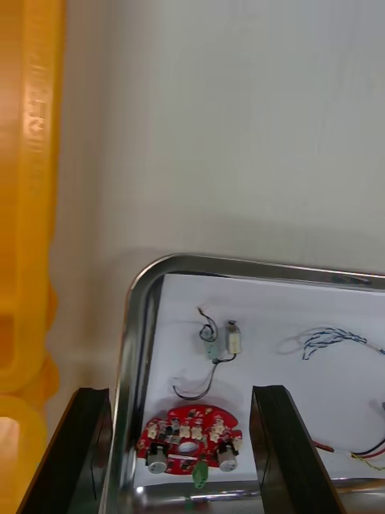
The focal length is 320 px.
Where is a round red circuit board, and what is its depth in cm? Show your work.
Pixel: (186, 436)
Edge pixels: (137, 453), (233, 427)
Apparent size = √((233 - 137)² + (453 - 427)²) = 99 px
True size ≈ 8.7 cm
Depth = focal length × true size / apparent size = 320 × 8.7 / 99 = 28.1 cm
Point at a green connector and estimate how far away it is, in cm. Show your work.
Pixel: (200, 474)
Edge pixels: (200, 461), (200, 488)
Apparent size = 488 - 461 = 27 px
True size ≈ 2.4 cm
Depth = focal length × true size / apparent size = 320 × 2.4 / 27 = 28.4 cm
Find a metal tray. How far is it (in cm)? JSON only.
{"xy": [142, 302], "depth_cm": 22.3}
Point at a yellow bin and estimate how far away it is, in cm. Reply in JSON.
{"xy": [31, 45], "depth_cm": 14.8}
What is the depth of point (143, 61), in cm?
21.9
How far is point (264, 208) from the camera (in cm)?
25.4
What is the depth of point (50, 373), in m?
0.25
